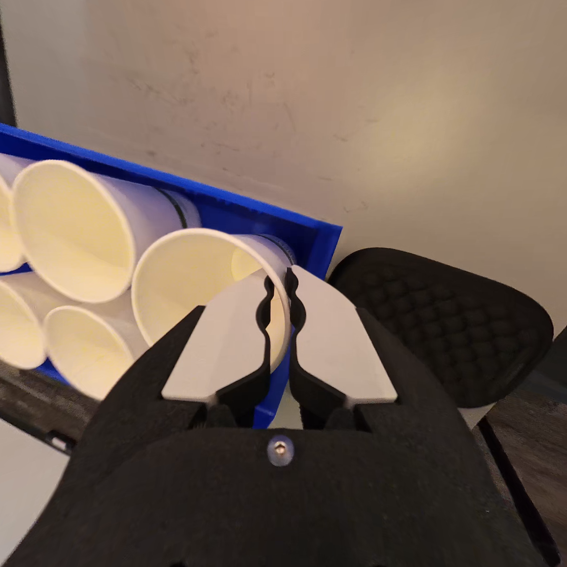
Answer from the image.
The surface at x=286, y=326 vs the paper cup at x=196, y=288: is the first one farther from the camera?
no

Is the blue tray at x=325, y=245 more distant from the camera than 20 cm?
no

How far back from the surface at x=226, y=183 is the surface at x=488, y=432 along the optical axis? Report lengths in cm. A rough figure will do. Digits only.
37

